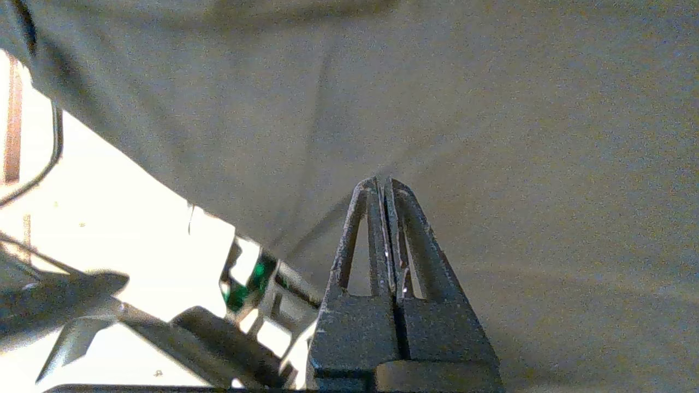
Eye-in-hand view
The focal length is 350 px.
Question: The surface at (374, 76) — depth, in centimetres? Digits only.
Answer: 16.4

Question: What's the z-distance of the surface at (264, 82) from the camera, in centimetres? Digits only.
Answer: 18.2

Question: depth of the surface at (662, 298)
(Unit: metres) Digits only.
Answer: 0.156

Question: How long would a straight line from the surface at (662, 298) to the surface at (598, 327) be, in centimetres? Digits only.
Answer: 3.4

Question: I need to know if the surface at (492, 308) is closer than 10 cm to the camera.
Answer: no

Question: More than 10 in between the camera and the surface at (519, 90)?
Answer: no

